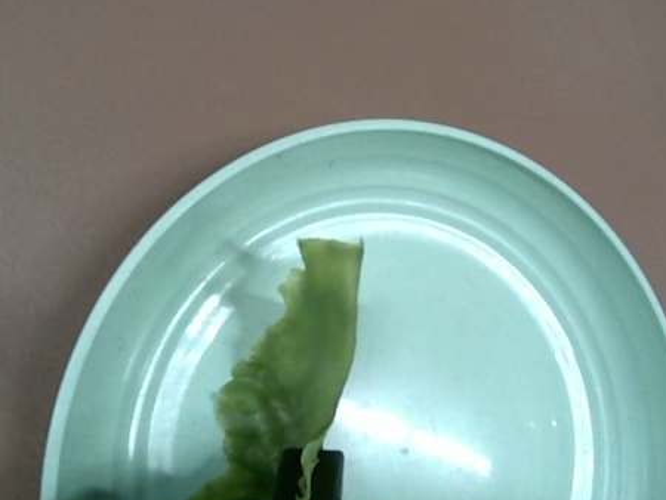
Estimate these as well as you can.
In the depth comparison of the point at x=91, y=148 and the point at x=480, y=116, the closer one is the point at x=91, y=148.
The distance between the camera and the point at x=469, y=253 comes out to 197mm.
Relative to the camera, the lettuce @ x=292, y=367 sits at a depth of 154mm.
